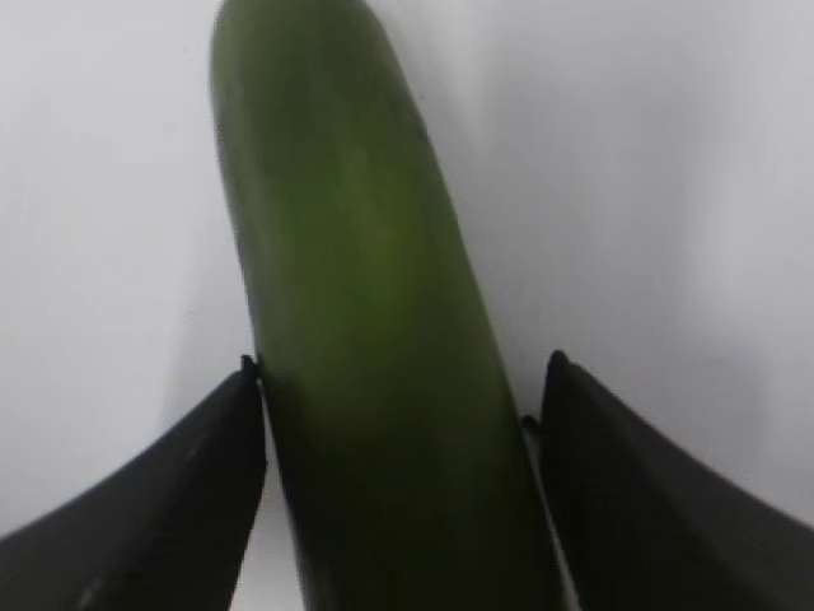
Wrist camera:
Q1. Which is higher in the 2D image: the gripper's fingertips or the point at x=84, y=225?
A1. The point at x=84, y=225

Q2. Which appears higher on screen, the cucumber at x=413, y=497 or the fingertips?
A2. The fingertips

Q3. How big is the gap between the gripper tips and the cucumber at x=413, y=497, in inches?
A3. Around 1.1 inches

